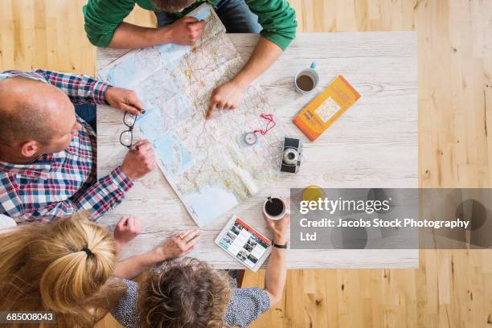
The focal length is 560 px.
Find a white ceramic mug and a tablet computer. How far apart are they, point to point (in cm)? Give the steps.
White ceramic mug: at (309, 74), depth ~ 211.9 cm
Tablet computer: at (244, 243), depth ~ 212.5 cm
Offset across the image ~ 68.7 cm
Depth offset = 212.5 - 211.9 = 0.6 cm
Distance = sqrt(offset across the image**2 + depth offset**2) = sqrt(68.7**2 + 0.6**2) = 68.7 cm
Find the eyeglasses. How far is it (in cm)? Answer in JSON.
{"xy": [129, 132], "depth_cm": 213.0}
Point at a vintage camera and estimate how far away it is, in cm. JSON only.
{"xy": [291, 155], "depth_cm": 208.8}
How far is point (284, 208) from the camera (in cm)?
208.1
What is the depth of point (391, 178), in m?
2.149
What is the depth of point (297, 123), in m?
2.123
